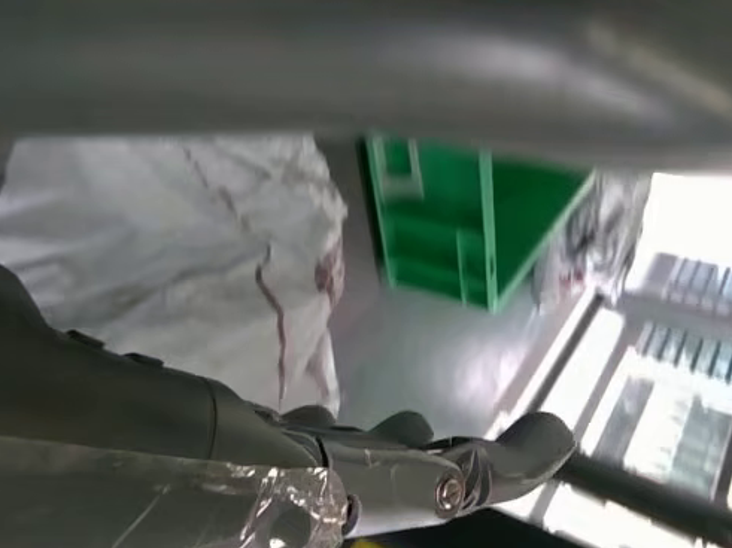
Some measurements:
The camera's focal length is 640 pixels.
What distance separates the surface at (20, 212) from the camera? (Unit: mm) 291 millimeters
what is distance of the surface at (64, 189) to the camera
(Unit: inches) 12.0 inches
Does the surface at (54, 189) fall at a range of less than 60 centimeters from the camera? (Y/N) Y
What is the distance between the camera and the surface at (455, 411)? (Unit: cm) 83.2 centimeters
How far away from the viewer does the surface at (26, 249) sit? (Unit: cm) 29.6 centimeters
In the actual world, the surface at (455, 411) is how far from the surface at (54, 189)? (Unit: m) 0.629 meters
